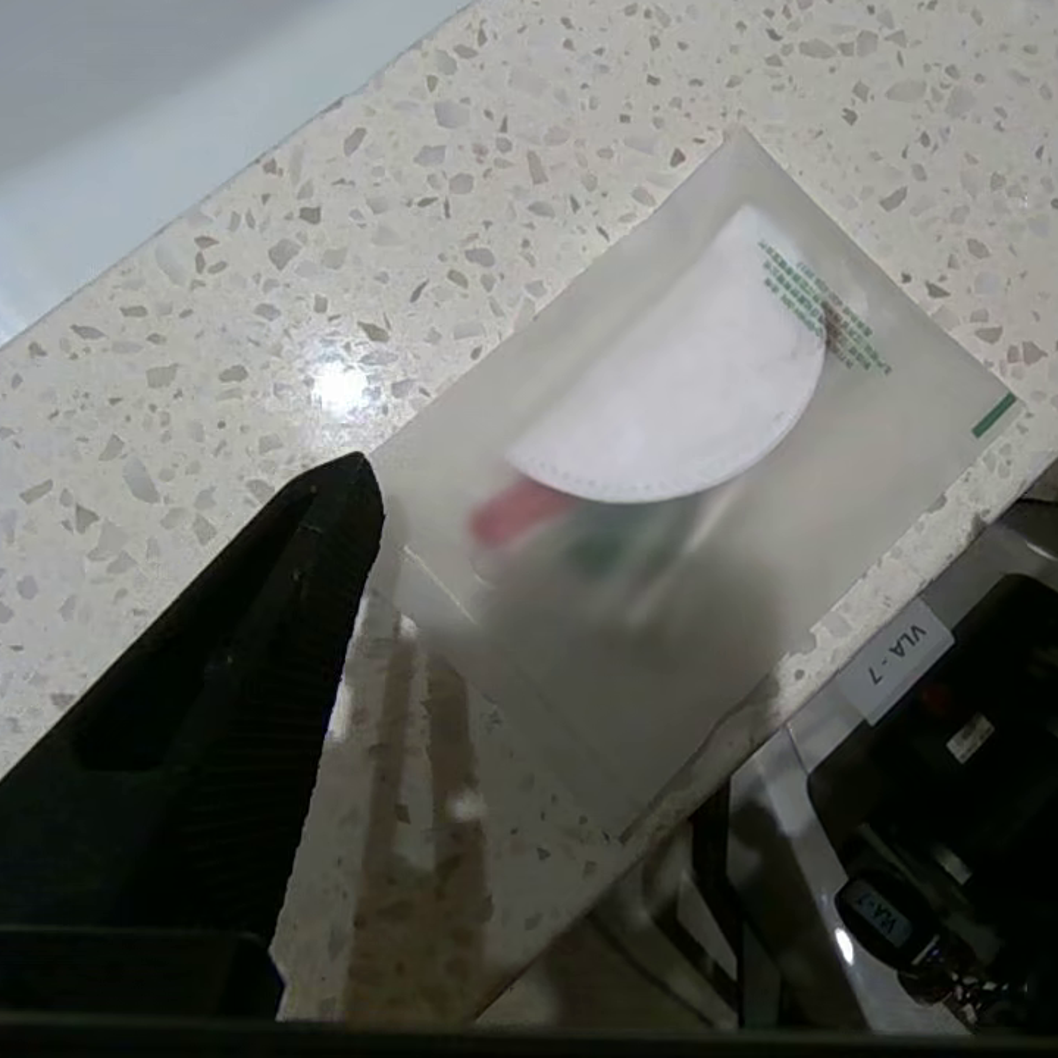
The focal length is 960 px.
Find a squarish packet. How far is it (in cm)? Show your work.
Position in the image: (682, 441)
Opposite edges: (465, 677), (872, 262)
Apparent size = sqrt((872 - 465)^2 + (677 - 262)^2) = 581 px
Actual size ≈ 9.9 cm
Distance from the camera = focal length * actual size / apparent size = 960 * 9.9 / 581 = 16.4 cm
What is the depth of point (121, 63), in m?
0.31
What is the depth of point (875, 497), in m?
0.16
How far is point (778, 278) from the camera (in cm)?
16.5
